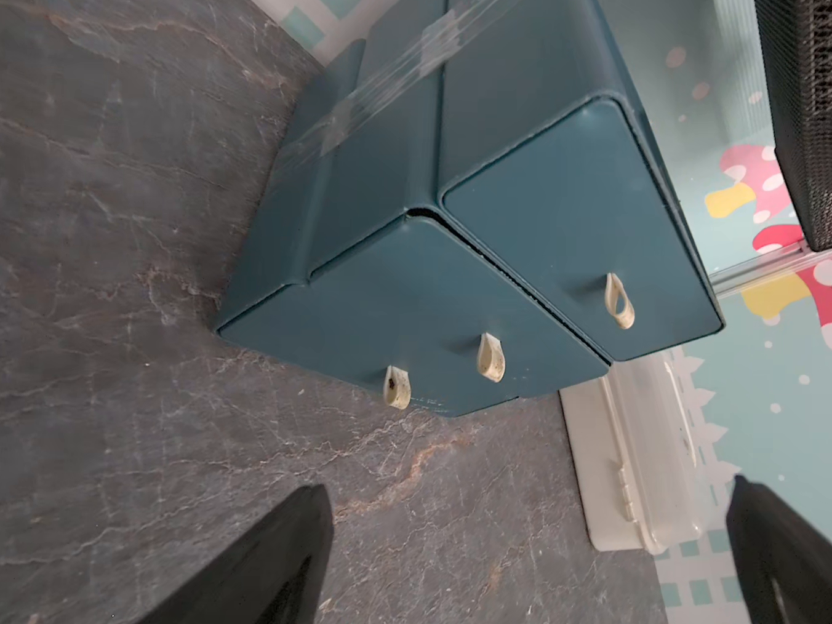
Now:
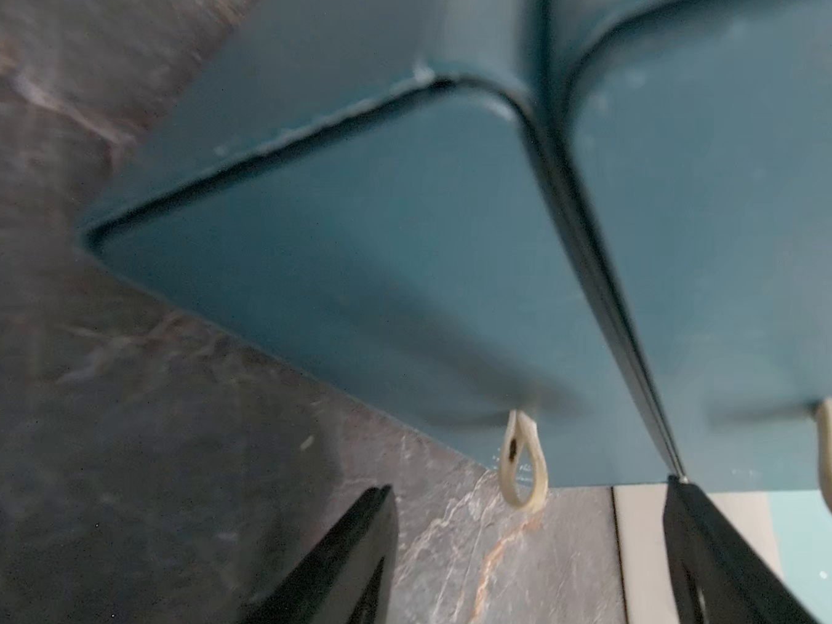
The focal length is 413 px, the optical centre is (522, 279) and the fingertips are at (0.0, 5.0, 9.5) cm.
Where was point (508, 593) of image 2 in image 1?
[438, 472]
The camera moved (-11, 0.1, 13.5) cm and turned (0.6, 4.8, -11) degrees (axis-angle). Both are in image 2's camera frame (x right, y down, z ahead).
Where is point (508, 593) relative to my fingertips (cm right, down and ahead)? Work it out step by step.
In image 1: (438, 472)
Lens distortion: small
Without the rotation = (438, 472) rotated by (-0.6, -4.8, 11) degrees = (364, 459)
Shift in x = 364 - 508 = -144 px
Pixels from centre = 364 - 522 = -158 px
Depth = (focal length * move right - pixels from centre * move ahead) / shift = (413 * (-11) - (-158) * 13.5) / (-144) = (-4543 - (-2133)) / (-144) = -2410 / (-144) = 16.7 cm
Right of the camera ~ -0.6 cm
Down from the camera ~ 11.9 cm
From the fingertips = (right, down, depth) - fingertips = (-0.6, 11.9, 16.7) - (0.0, 5.0, 9.5) = (-0.6, 6.9, 7.2) cm
Between the fingers? no
